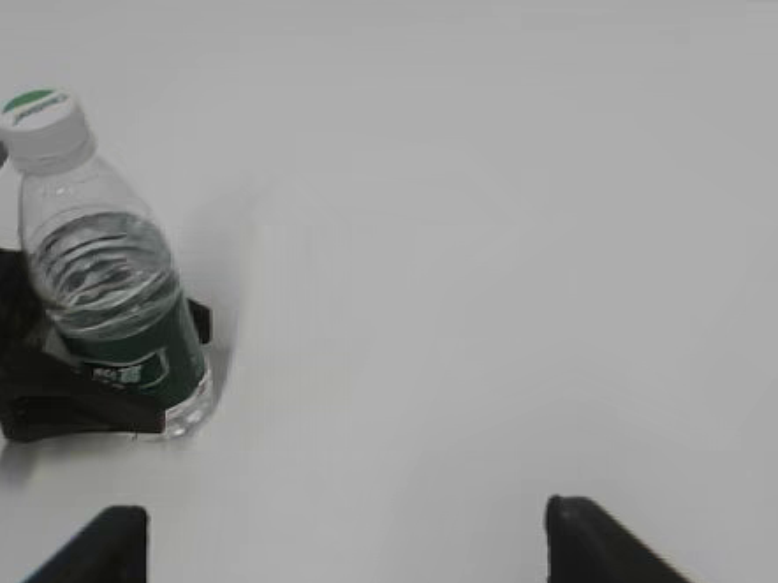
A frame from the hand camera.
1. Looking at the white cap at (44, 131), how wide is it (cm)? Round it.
3 centimeters
